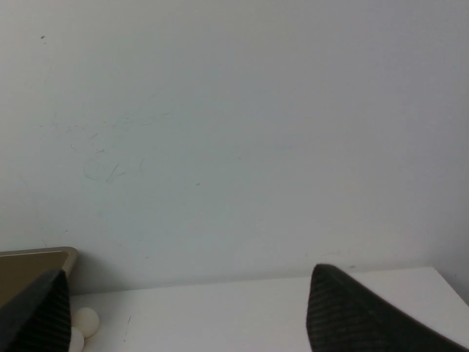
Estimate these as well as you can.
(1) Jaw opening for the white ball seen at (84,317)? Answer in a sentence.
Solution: Edge to edge, the white ball seen at (84,317) spans 0.039 metres.
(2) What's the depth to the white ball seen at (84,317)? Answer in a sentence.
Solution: The distance between the lens and the white ball seen at (84,317) is 0.616 metres.
